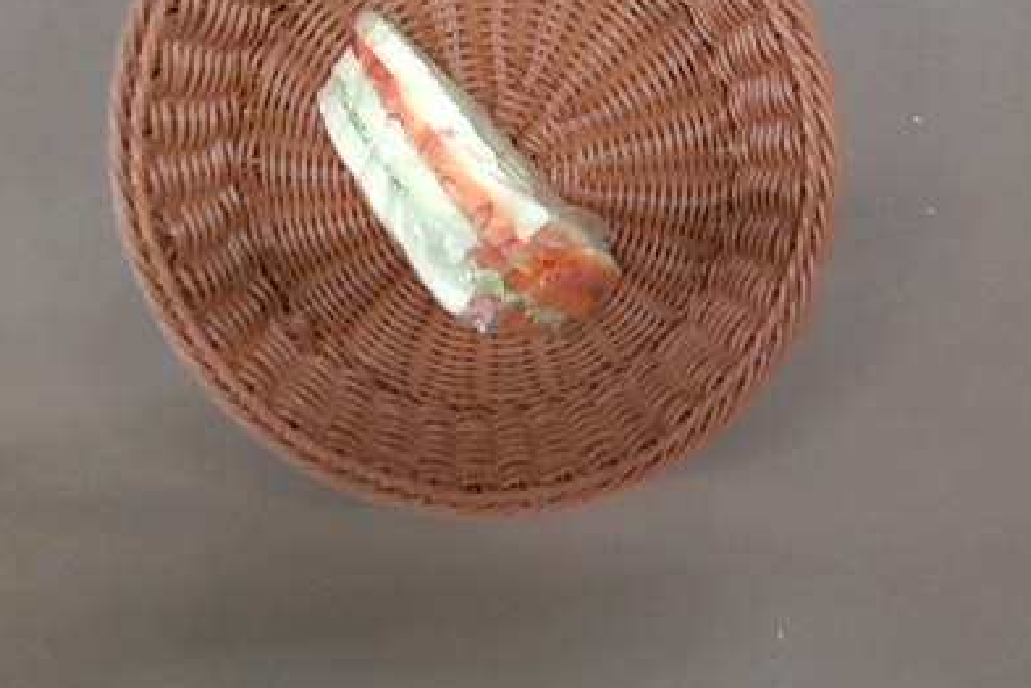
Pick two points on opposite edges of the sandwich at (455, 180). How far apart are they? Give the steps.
Real size: about 5.4 cm
Opposite edges: (394, 241), (501, 136)
Size in the image = sqrt((501 - 394)^2 + (241 - 136)^2) = 150 px
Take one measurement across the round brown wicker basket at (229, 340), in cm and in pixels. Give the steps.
Real size: about 28.8 cm
Opposite edges: (111, 145), (835, 145)
Size in the image = 835 - 111 = 724 px
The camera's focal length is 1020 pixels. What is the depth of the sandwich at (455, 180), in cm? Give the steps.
Depth = focal length * real size / size in the image = 1020 * 5.4 / 150 = 36.7 cm
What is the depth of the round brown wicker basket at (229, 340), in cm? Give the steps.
Depth = focal length * real size / size in the image = 1020 * 28.8 / 724 = 40.6 cm
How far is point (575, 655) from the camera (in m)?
0.559
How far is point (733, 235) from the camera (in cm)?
45.7
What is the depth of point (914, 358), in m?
0.503
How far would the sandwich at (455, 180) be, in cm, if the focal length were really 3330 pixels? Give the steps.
Depth = focal length * real size / size in the image = 3330 * 5.4 / 150 = 119.9 cm
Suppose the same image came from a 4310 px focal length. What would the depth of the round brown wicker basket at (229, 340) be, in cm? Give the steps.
Depth = focal length * real size / size in the image = 4310 * 28.8 / 724 = 171.4 cm
